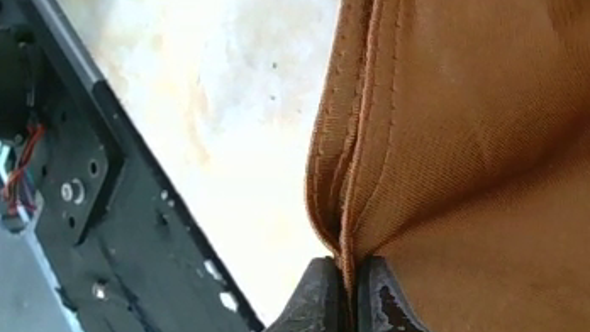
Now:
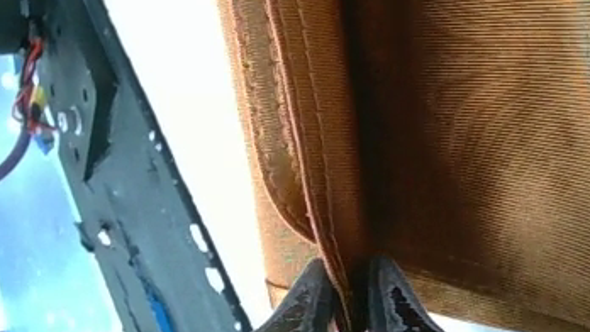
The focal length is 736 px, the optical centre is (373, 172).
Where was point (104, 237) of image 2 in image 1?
[98, 292]
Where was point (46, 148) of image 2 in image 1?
[17, 228]
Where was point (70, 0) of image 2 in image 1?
[78, 92]
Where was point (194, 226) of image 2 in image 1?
[208, 261]
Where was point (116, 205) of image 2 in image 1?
[113, 261]
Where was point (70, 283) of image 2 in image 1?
out of view
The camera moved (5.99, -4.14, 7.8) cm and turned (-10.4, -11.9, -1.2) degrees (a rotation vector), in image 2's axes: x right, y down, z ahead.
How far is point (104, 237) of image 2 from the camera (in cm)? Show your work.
In image 1: (98, 292)
Lens distortion: small
With the camera's turn undone = (98, 292) rotated by (10.4, 11.9, 1.2) degrees = (263, 150)
Disparity in x = 263 - 104 = 159 px
Pixels from centre = 263 - 373 = -110 px
Depth = (focal length · move right - pixels from centre · move ahead) / disparity = (736 · 5.99 - (-110) · 7.8) / 159 = (4408.64 - (-858)) / 159 = 5266.64 / 159 = 33.1 cm
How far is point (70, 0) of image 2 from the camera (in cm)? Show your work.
In image 1: (78, 92)
Lens distortion: small
With the camera's turn undone = (78, 92) rotated by (10.4, 11.9, 1.2) degrees = (240, -43)
Disparity in x = 240 - 70 = 170 px
Pixels from centre = 240 - 373 = -133 px
Depth = (focal length · move right - pixels from centre · move ahead) / disparity = (736 · 5.99 - (-133) · 7.8) / 170 = (4408.64 - (-1037.4)) / 170 = 5446.04 / 170 = 32.0 cm
